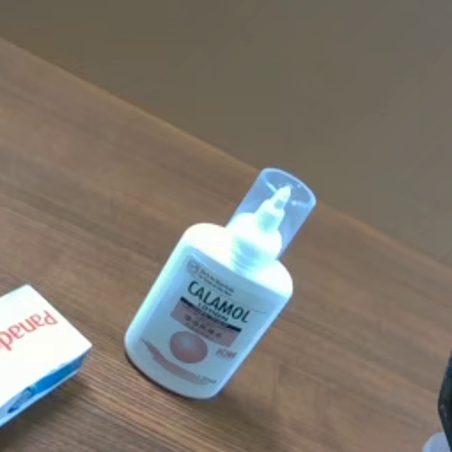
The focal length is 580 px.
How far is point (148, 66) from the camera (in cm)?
61.2
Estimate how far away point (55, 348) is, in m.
0.278
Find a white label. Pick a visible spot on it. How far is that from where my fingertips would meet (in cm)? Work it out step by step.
Where the fingertips would meet: pixel (162, 375), depth: about 9.5 cm
White label: pixel (211, 314), depth: about 29.2 cm
Forward = object depth - fingertip depth = 29.2 - 9.5 = 19.7 cm
Right of the fingertips: about 2.3 cm
Down from the fingertips: about 3.9 cm
Total distance = sqrt(forward^2 + right^2 + down^2) = sqrt(19.7^2 + 2.3^2 + 3.9^2) = 20.2 cm
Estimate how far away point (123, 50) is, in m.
0.611
